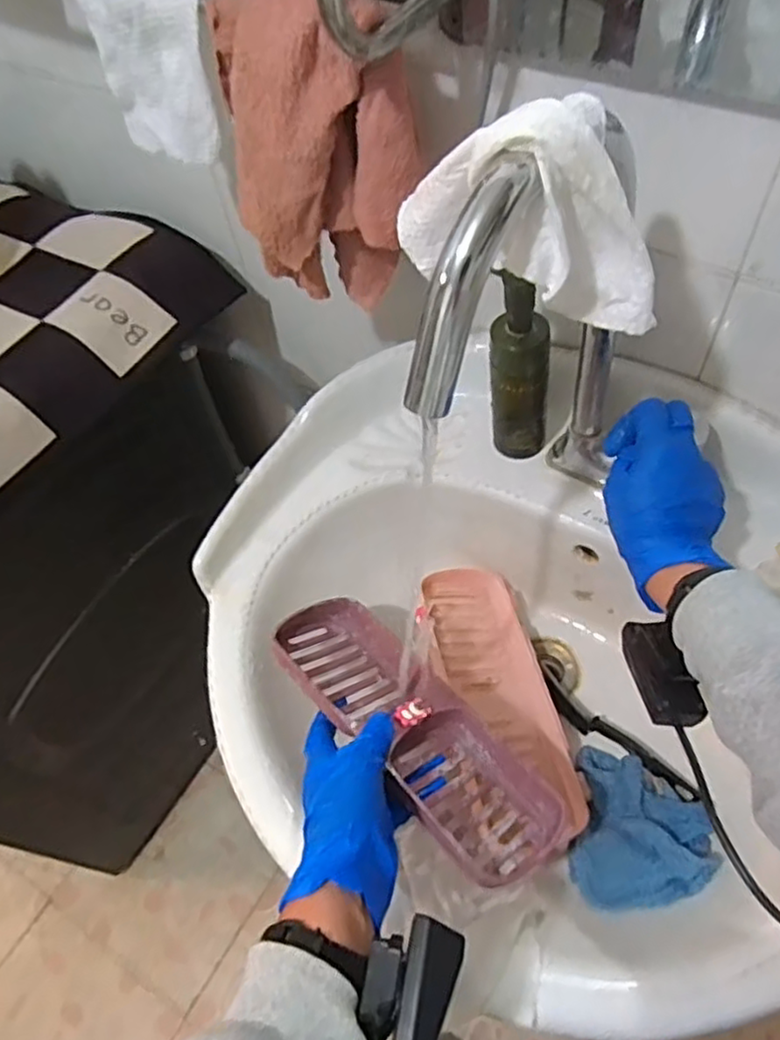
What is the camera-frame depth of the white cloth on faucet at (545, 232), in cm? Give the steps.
Edge pixels: (400, 246), (647, 248)
Real span across the view ≈ 12.0 cm
Apparent span = √((647 − 400)² + (248 − 246)²) = 247 px
Focal length ≈ 690 px
Distance from the camera = focal length × real span / apparent span = 690 × 12.0 / 247 = 33.5 cm
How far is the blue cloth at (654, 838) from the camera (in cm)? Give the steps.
Edge pixels: (629, 754), (629, 911)
Real span across the view ≈ 12.2 cm
Apparent span = 911 − 754 = 157 px
Distance from the camera = focal length × real span / apparent span = 690 × 12.2 / 157 = 53.6 cm
